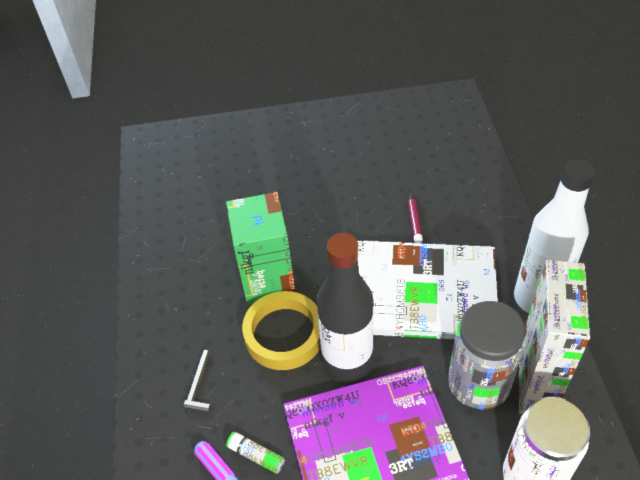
How far is the book at (425, 285) from the spot at (583, 236)? about 21.0 centimetres
Depth estimate for the spot at (222, 175), please. about 109.7 centimetres
Give the 3D distance separating the bottle at (556, 230) and the box at (261, 245). about 32.8 centimetres
Please tell me the depth of the box at (261, 245) as seen from the camera. about 86.3 centimetres
From where this photo was taken, how far away is the spot at (325, 479)? about 79.4 centimetres
camera to the bottle at (556, 230) distance pls about 80.6 centimetres
Which of the spot at (46, 62) and the book at (425, 285) is at the greater distance from the camera? the spot at (46, 62)
